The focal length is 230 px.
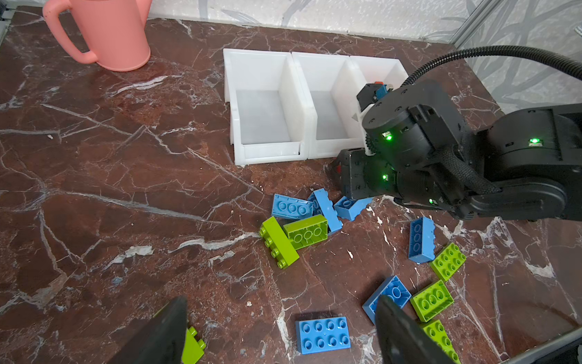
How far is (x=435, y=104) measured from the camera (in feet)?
0.649

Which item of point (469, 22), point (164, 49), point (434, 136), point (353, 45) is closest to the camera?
point (434, 136)

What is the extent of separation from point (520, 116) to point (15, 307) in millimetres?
527

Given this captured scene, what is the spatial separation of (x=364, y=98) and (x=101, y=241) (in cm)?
39.4

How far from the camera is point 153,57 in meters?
0.434

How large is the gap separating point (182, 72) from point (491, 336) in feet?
2.180

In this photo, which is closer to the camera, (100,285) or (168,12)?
(100,285)

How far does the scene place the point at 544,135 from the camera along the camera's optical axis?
7.34 inches

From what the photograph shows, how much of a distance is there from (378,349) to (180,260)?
0.941 ft

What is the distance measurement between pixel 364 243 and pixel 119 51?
50.5 cm

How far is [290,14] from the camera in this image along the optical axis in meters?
0.596

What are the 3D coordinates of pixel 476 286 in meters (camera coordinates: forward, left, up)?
(0.402, -0.305, -0.161)

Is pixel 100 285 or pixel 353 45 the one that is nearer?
pixel 100 285

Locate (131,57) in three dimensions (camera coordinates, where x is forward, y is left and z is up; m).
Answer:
(0.394, 0.283, 0.206)

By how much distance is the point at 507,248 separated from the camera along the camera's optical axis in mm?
453

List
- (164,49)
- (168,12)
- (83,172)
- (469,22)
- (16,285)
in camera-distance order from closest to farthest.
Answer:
1. (16,285)
2. (83,172)
3. (164,49)
4. (168,12)
5. (469,22)

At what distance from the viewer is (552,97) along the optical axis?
2.045ft

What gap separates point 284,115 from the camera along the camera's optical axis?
0.451m

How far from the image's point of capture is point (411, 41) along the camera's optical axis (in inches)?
27.83

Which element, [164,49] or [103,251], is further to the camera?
[164,49]

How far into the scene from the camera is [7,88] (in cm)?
33.6

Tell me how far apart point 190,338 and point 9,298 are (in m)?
0.205

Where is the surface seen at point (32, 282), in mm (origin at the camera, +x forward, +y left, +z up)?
(252, 295, -107)
